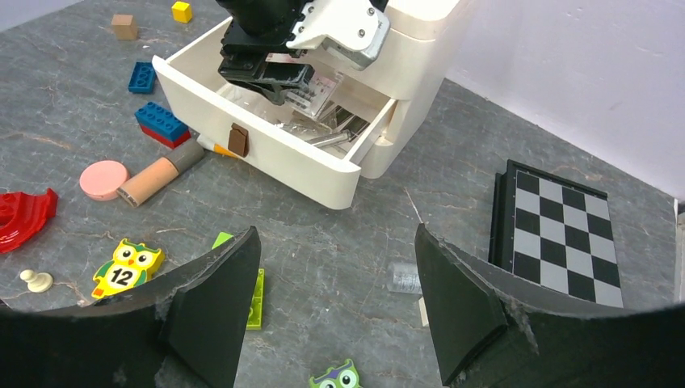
Only counting the approach direction, the pink disc at pixel (106, 174) is forward of the fingertip plane by 22.1 centimeters.
The TCP must translate sideways to align with the pink disc at pixel (106, 174), by 30.1 centimeters to the left.
For the fingertips to be even with the drawer at pixel (212, 105), the arm must advance 22.3 centimeters.
The lateral move that lines the hand up with the drawer at pixel (212, 105) is 13.3 centimeters to the left.
